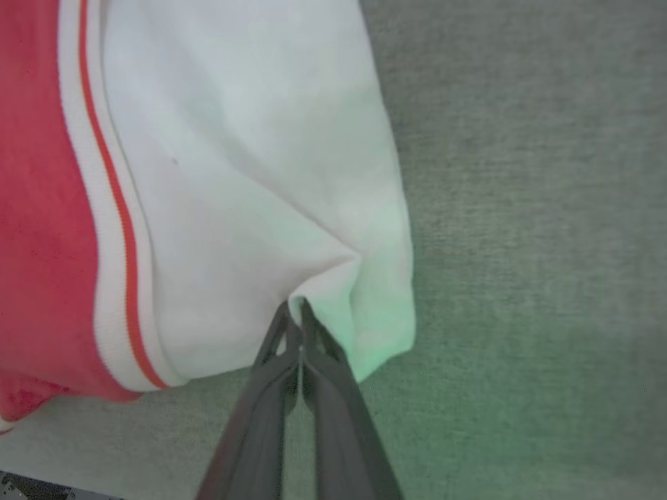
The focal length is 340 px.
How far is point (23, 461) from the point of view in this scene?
0.500 ft

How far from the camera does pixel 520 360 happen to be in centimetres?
10.5

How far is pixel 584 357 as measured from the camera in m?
0.10

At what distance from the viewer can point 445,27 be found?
0.318 ft

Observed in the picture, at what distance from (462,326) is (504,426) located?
0.109 ft

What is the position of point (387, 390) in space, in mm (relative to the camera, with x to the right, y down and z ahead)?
(17, 45, 113)

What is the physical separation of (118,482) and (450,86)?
0.21 meters

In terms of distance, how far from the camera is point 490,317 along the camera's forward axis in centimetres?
10.5

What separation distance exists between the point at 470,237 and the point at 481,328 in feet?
0.09

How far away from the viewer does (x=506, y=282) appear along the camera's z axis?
0.336 feet

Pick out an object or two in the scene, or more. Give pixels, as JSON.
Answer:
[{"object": "garment", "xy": [237, 160]}]

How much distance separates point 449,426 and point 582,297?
53 mm

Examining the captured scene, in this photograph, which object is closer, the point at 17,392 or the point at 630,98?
the point at 630,98

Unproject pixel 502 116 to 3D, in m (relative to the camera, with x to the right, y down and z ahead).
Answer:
(0.045, -0.036, 0.098)

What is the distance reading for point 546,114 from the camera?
96mm

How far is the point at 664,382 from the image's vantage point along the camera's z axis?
0.327 feet
